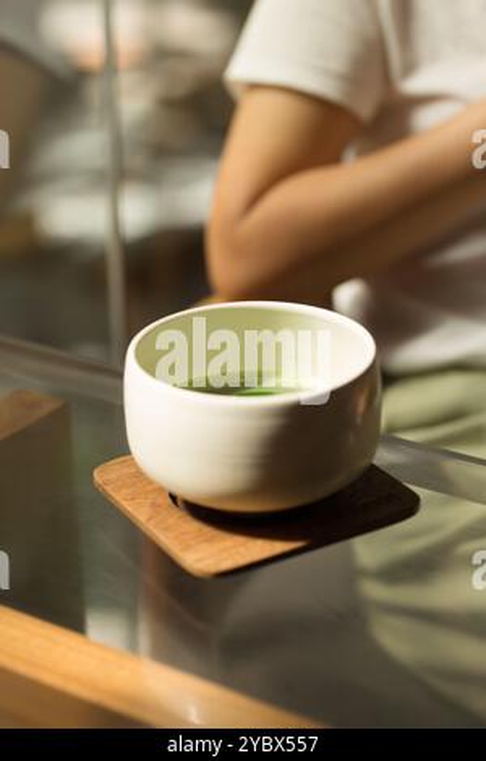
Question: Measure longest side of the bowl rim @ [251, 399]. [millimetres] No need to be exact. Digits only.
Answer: 104

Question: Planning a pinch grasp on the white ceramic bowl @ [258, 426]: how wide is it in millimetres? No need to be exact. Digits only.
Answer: 107

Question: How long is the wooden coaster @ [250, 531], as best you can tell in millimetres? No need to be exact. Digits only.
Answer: 139

